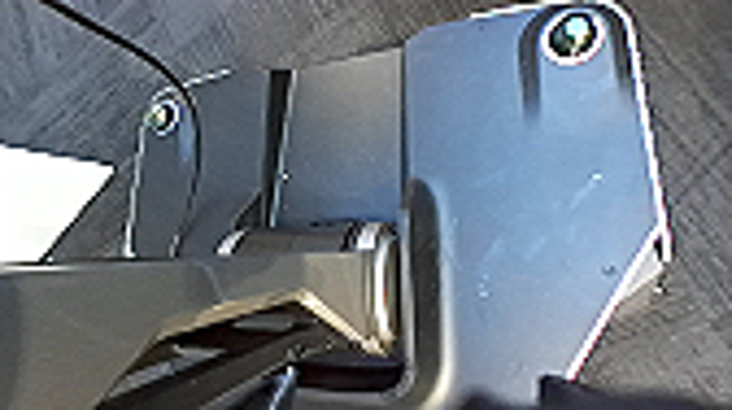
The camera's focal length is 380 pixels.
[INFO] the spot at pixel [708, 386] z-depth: 0.520 m
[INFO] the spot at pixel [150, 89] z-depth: 0.959 m
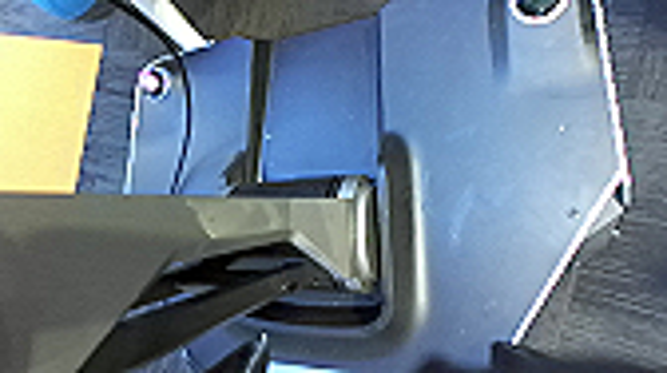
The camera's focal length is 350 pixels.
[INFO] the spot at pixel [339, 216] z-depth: 0.315 m
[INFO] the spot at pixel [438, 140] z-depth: 0.407 m
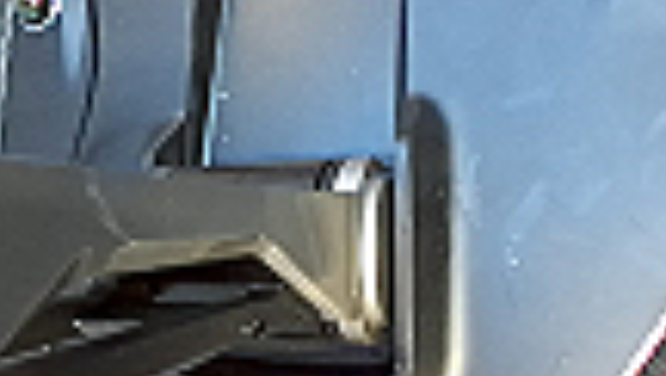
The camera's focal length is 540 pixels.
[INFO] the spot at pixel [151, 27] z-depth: 0.514 m
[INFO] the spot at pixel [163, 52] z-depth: 0.507 m
